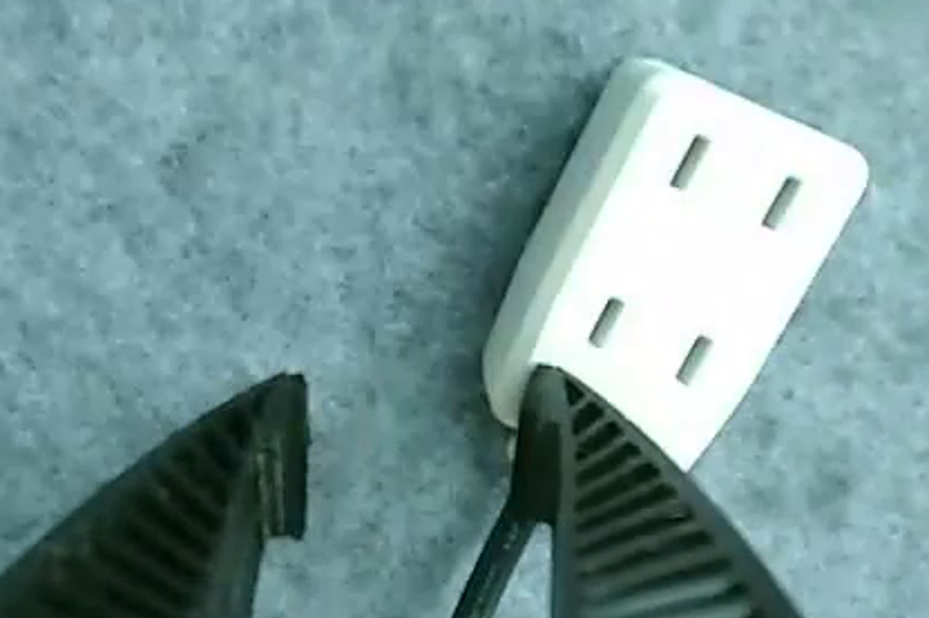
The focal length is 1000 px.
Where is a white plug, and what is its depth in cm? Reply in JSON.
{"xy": [693, 221], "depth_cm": 11.7}
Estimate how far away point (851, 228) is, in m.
0.139
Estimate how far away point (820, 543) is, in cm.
14.9
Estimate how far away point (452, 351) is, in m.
0.141
